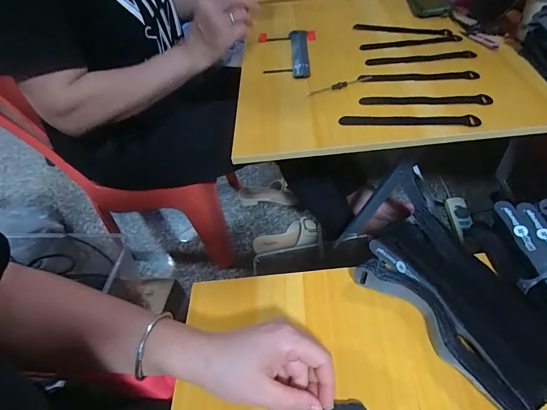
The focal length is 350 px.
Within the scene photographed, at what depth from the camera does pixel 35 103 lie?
601mm

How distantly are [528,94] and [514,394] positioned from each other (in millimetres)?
480

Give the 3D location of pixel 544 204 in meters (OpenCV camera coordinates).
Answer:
(0.313, -0.001, 0.370)

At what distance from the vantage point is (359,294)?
365 mm

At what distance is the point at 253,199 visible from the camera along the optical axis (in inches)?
46.73

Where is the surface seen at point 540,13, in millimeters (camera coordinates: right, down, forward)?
(539, -387, 642)

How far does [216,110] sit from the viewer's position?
62.5cm

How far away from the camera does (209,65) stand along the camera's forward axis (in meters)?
0.619

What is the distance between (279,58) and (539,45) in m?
0.520

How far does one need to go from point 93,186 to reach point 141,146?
0.205 meters

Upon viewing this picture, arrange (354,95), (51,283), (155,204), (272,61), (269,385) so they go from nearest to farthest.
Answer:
(269,385)
(51,283)
(354,95)
(272,61)
(155,204)

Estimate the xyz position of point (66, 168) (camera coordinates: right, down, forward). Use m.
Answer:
(-0.469, -0.085, 0.857)

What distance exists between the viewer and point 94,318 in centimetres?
31.8

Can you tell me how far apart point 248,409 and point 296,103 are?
465mm

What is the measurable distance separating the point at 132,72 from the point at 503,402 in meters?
0.684

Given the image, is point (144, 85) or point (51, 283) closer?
point (51, 283)

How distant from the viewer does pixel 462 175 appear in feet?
3.688

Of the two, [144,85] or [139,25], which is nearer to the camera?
[144,85]

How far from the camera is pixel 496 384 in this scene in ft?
0.903

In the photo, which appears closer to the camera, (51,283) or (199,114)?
(51,283)

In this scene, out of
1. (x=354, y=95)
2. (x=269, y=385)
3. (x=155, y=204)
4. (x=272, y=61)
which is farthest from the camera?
(x=155, y=204)

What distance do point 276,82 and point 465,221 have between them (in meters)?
0.773

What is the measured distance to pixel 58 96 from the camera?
0.605 metres
